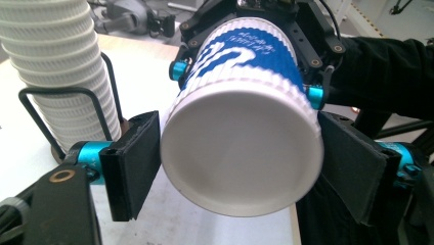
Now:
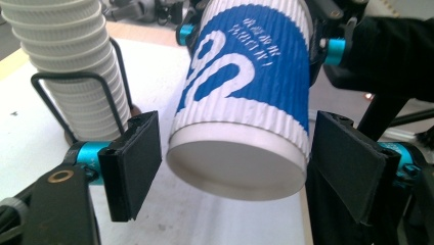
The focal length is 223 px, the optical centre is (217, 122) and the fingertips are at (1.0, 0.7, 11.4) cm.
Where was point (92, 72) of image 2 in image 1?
[83, 88]
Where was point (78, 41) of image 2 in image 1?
[69, 57]
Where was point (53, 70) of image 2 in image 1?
[42, 85]
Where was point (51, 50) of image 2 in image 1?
[41, 65]
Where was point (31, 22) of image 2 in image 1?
[22, 39]
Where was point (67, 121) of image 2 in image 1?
[54, 136]
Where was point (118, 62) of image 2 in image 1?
[109, 77]
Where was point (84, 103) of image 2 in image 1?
[72, 118]
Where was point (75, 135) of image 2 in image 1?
[62, 149]
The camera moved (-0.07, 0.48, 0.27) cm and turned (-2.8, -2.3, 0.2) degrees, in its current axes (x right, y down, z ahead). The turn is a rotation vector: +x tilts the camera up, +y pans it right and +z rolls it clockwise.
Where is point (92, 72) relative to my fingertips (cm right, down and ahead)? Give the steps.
In image 1: (83, 88)
Lens distortion: small
With the camera's turn undone = (83, 88) rotated by (2.8, 2.3, -0.2) degrees = (94, 78)
Disparity in y = 78 − 72 = 6 px, too small to triangulate
Estimated depth ≈ 22.3 cm
Right of the camera = (x − centre x) × depth / focal length = (92 − 217) × 22.3 / 223 = -12.5 cm
Down from the camera = (y − centre y) × depth / focal length = (72 − 122) × 22.3 / 223 = -5.0 cm
Offset = (right, down, depth) − fingertips = (-12.5, -5.0, 22.3) − (1.0, 0.7, 11.4) = (-13.5, -5.7, 10.9) cm
Between the fingers? no
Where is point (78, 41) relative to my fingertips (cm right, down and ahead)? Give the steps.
In image 1: (69, 57)
Lens distortion: small
With the camera's turn undone = (69, 57) rotated by (2.8, 2.3, -0.2) degrees = (79, 47)
Disparity in y = 47 − 41 = 6 px, too small to triangulate
Estimated depth ≈ 20.2 cm
Right of the camera = (x − centre x) × depth / focal length = (78 − 217) × 20.2 / 223 = -12.6 cm
Down from the camera = (y − centre y) × depth / focal length = (41 − 122) × 20.2 / 223 = -7.3 cm
Offset = (right, down, depth) − fingertips = (-12.6, -7.3, 20.2) − (1.0, 0.7, 11.4) = (-13.6, -8.0, 8.8) cm
Between the fingers? no
